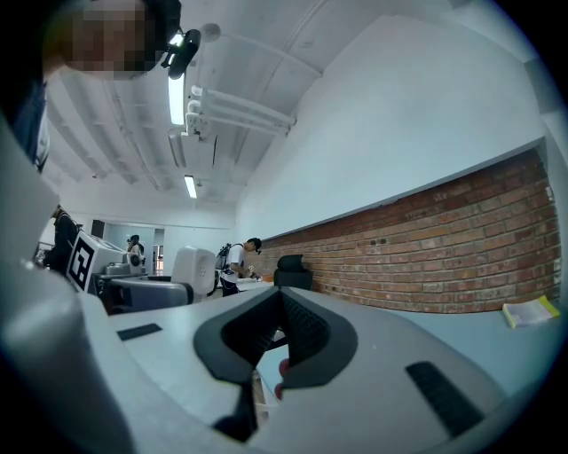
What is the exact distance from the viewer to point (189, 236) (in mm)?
3879

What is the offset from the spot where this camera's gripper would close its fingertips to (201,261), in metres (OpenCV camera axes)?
(-0.085, -0.011, 0.029)

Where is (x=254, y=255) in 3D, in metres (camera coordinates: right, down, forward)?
(-0.680, 0.750, 3.042)

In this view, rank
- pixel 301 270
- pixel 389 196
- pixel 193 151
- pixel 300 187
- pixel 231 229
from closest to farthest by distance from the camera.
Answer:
pixel 389 196, pixel 301 270, pixel 300 187, pixel 193 151, pixel 231 229

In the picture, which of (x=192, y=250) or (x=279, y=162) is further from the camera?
(x=279, y=162)

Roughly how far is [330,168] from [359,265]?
2.565ft

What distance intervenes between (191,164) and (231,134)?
936 millimetres

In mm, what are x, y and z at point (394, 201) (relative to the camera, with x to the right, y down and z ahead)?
(697, -139, 694)

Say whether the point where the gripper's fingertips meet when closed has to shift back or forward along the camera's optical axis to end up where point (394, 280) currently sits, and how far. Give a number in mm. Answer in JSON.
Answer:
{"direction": "forward", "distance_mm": 542}

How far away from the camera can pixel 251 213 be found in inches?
116.37

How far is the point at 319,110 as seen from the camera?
1.113 m

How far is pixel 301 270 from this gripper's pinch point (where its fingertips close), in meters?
1.220

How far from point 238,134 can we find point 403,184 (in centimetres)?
250.3

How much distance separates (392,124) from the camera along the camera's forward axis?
548 mm

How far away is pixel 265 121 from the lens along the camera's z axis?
1493mm

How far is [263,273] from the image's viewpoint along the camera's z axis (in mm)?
2470

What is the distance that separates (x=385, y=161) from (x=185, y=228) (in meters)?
5.065

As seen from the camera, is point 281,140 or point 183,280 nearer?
point 183,280

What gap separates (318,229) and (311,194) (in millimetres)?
347

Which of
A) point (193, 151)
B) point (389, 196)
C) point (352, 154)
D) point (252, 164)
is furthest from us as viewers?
point (252, 164)

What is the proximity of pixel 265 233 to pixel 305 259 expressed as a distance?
0.913 m

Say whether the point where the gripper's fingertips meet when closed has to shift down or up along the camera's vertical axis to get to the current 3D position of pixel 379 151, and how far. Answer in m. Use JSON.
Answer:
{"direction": "up", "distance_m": 0.493}

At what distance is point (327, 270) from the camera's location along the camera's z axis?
114.9 centimetres

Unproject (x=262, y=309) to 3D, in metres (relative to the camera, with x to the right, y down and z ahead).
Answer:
(-0.014, 0.057, 0.079)

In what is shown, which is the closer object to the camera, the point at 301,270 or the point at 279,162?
the point at 301,270

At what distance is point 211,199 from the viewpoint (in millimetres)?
4401

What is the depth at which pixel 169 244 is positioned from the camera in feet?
11.562
